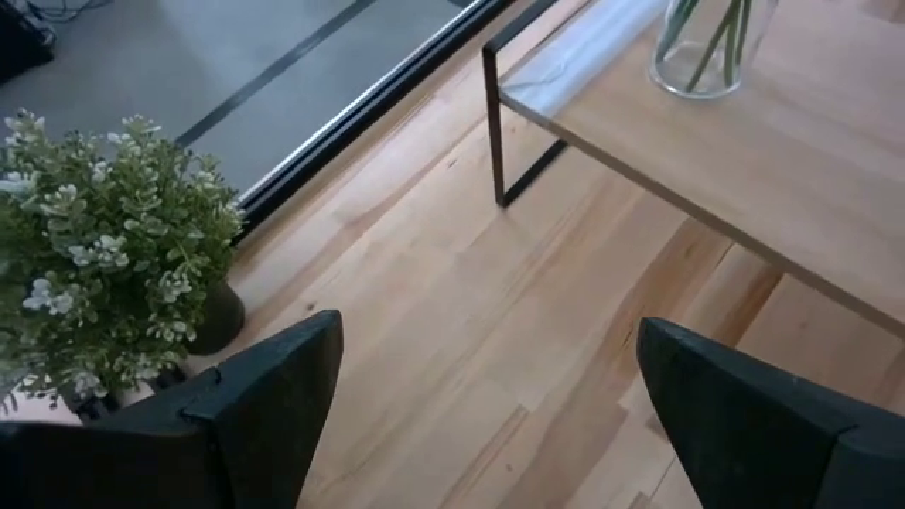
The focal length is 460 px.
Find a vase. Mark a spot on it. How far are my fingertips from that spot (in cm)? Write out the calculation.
Where the fingertips would meet: pixel (497, 338), depth ≈ 11.0 cm
Vase: pixel (714, 28), depth ≈ 25.5 cm
Forward = object depth - fingertip depth = 25.5 - 11.0 = 14.5 cm
Right of the fingertips ≈ 13.6 cm
Down from the fingertips ≈ -14.8 cm
Straight-line distance = √(forward² + right² + down²) = √(14.5² + 13.6² + (-14.8)²) = 24.8 cm
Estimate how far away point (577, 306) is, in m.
0.39
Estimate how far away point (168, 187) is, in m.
0.28
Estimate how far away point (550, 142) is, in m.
0.47
